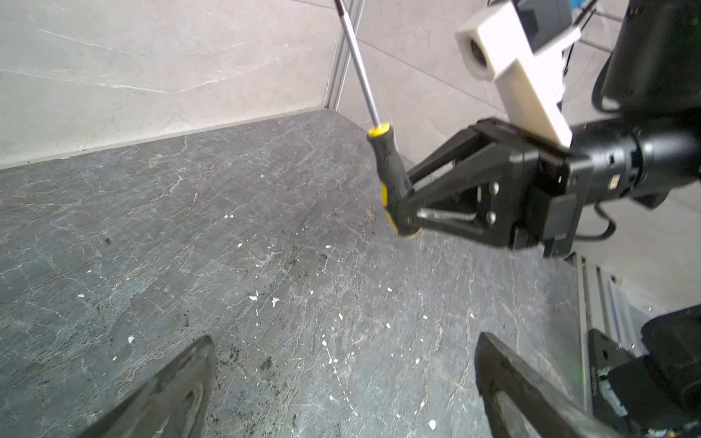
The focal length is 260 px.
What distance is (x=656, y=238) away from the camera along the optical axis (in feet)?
1.803

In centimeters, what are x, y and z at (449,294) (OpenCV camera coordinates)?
(15.1, 10.6, 40.7)

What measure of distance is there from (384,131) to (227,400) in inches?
9.96

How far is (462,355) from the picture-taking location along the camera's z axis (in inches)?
13.43

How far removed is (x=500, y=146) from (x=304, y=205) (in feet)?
1.083

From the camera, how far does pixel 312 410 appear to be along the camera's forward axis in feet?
0.833

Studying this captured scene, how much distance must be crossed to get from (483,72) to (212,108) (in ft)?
1.796

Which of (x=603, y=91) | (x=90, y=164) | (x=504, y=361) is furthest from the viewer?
(x=90, y=164)

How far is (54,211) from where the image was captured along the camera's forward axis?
0.305m

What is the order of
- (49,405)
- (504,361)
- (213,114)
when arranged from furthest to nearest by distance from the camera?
(213,114) > (49,405) > (504,361)

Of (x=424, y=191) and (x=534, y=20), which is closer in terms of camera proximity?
(x=534, y=20)

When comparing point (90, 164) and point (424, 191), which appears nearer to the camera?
point (424, 191)

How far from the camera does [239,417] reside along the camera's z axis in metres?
0.233

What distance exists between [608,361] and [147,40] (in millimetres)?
834

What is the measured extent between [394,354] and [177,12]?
1.883ft

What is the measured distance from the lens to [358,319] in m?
0.331

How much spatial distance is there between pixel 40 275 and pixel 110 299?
0.231 feet

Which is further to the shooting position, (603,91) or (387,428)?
(387,428)

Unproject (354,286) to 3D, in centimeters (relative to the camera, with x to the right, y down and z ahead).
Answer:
(0.5, 8.5, 36.3)

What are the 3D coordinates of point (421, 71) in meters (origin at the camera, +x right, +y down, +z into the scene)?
(0.181, -0.356, 0.655)

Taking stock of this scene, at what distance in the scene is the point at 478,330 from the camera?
1.237 feet

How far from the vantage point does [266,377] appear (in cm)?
25.9

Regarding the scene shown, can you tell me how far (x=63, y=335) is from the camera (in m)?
0.232
